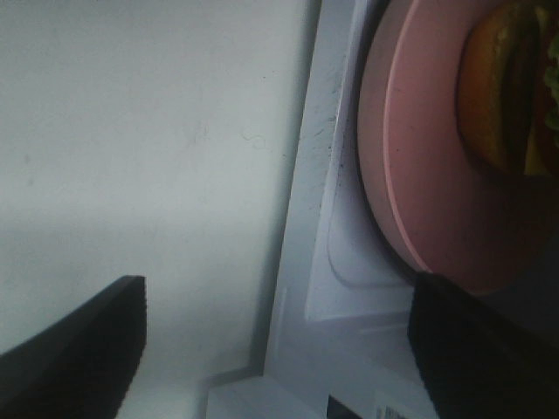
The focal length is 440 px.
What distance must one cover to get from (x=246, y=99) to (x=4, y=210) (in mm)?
126

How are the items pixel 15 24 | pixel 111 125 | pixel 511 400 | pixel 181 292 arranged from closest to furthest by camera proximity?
pixel 511 400 < pixel 15 24 < pixel 111 125 < pixel 181 292

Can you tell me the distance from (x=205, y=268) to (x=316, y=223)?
0.217 ft

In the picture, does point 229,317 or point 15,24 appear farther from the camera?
point 229,317

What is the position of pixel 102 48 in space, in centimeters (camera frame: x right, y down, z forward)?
(-7.7, -6.3, 19.1)

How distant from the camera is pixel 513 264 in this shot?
280mm

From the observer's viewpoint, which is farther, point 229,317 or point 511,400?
point 229,317

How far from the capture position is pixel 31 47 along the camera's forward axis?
0.17 m

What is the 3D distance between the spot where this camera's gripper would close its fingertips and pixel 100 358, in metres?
0.05

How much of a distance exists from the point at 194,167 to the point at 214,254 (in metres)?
0.05

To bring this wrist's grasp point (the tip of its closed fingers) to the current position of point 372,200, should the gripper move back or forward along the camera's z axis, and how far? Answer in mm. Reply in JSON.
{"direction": "forward", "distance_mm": 93}

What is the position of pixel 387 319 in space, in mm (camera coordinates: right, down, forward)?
(62, 74, 255)

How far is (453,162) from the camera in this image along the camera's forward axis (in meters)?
0.27

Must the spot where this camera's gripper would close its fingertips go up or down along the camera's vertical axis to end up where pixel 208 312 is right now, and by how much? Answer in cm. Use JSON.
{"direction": "down", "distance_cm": 3.4}

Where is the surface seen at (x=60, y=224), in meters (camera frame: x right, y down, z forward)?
(-0.095, 0.014, 0.190)

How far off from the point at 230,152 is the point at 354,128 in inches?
2.65

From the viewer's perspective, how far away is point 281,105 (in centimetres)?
25.4

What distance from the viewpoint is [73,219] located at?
0.19 metres

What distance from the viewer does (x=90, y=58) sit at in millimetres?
189

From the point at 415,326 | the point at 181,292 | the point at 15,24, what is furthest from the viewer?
the point at 181,292

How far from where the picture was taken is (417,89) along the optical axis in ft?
0.80

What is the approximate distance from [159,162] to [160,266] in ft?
0.17

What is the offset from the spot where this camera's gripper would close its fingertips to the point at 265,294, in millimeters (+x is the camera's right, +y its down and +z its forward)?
(-9, 30, 142)

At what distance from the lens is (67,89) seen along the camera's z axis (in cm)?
18.5

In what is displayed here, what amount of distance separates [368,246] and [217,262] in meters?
0.09

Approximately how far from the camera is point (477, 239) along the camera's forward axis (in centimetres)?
27.6

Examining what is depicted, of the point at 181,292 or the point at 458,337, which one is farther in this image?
the point at 181,292
